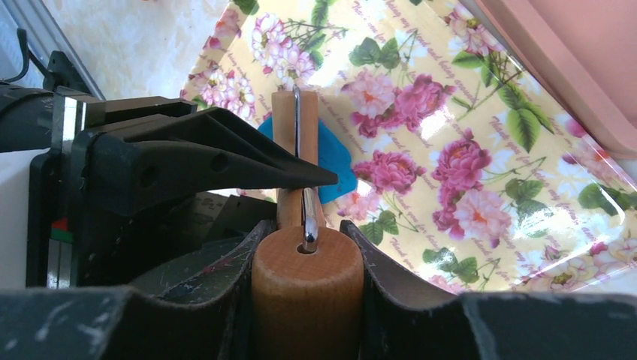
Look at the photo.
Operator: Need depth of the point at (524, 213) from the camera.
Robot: 7.5 in
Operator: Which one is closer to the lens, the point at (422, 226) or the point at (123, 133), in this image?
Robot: The point at (123, 133)
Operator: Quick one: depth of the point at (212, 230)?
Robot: 6.2 in
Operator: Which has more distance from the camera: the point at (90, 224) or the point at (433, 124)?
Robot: The point at (433, 124)
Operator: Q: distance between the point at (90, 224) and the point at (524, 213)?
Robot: 8.4 in
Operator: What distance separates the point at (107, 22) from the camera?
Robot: 14.1 in
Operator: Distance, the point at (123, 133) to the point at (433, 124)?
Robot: 6.8 in
